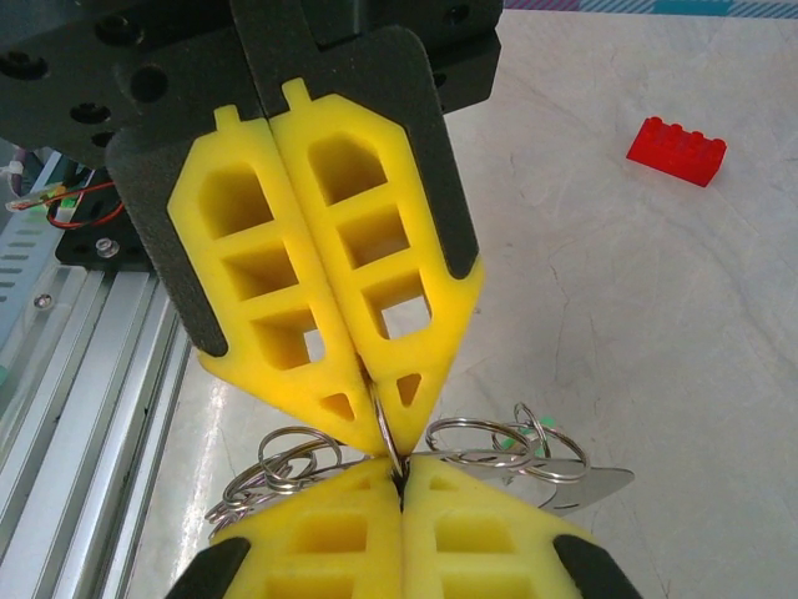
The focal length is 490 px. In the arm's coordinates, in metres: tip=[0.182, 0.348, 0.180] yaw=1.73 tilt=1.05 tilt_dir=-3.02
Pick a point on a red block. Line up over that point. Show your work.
Red block: at (691, 156)
Where the gripper would land: (376, 571)
Error right in the image ≈ 0.231 m
Error up in the image ≈ 0.273 m
Image right, in the arm's axes = (cos(yaw), sin(yaw)) = (cos(1.73), sin(1.73)) = (-0.159, 0.987)
Image up, in the arm's axes = (-sin(yaw), cos(yaw)) = (-0.987, -0.159)
Move = error right × image right + error up × image up = 0.231 × (-0.159, 0.987) + 0.273 × (-0.987, -0.159) = (-0.306, 0.185) m
New position = tip + move = (0.182, 0.348) + (-0.306, 0.185) = (-0.124, 0.533) m
Length of the move = √((-0.306)² + 0.185²) = 0.358 m
Lined up before the move (within 0.02 m)? 0.358 ≥ 0.02, so no
